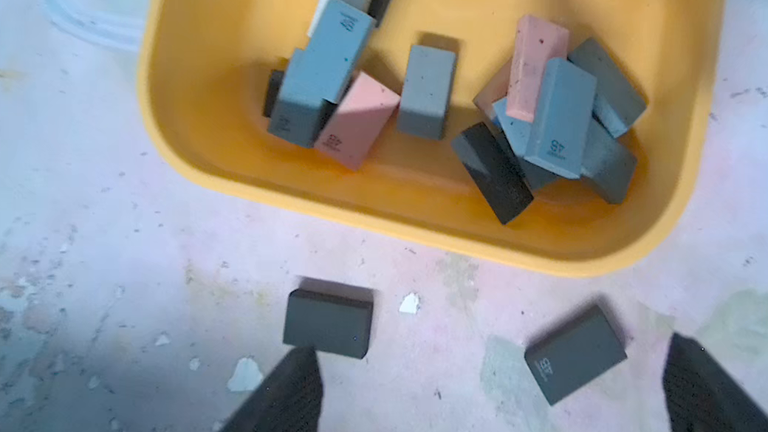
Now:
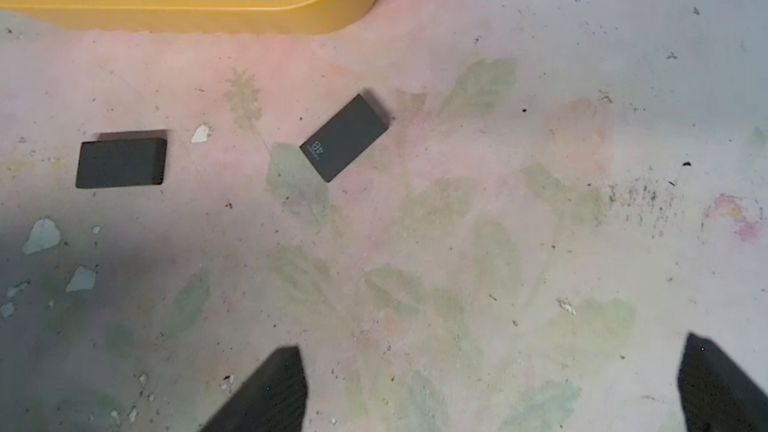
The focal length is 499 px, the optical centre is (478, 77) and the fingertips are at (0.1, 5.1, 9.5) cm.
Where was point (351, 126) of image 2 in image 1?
[587, 348]
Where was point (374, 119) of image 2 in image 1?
[612, 339]
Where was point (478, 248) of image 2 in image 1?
out of view
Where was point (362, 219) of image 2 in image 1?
out of view
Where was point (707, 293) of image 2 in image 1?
out of view
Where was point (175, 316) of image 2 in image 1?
out of view
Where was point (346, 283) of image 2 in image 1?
out of view
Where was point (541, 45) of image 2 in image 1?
out of view
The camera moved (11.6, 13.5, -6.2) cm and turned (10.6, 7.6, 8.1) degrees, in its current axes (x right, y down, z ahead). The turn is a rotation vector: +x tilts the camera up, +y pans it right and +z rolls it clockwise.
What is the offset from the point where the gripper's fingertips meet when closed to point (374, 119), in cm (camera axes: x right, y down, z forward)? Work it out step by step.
Match in image 1: (612, 339)
Lens distortion: small
Without the rotation = (612, 339) rotated by (-10.6, -7.6, -8.1) degrees = (600, 439)
Parallax in y = 439 - 119 = 320 px
Pixels from centre = 439 - 77 = 362 px
Depth = (focal length × move down - pixels from centre × move ahead) / parallax = (499 × 13.5 - 362 × (-6.2)) / 320 = (6736.5 - (-2244.4)) / 320 = 8980.9 / 320 = 28.1 cm
Right of the camera ≈ -5.8 cm
Down from the camera ≈ 2.2 cm
Offset = (right, down, depth) - fingertips = (-5.8, 2.2, 28.1) - (0.1, 5.1, 9.5) = (-5.9, -2.9, 18.6) cm
Between the fingers? no
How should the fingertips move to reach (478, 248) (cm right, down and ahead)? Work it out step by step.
Match in image 1: out of view, so can't triangulate
Estimated depth ≈ 27.6 cm
Right of the camera ≈ 0.0 cm
Down from the camera ≈ 8.8 cm
Offset = (right, down, depth) - fingertips = (0.0, 8.8, 27.6) - (0.1, 5.1, 9.5) = (-0.1, 3.7, 18.1) cm
Between the fingers? no
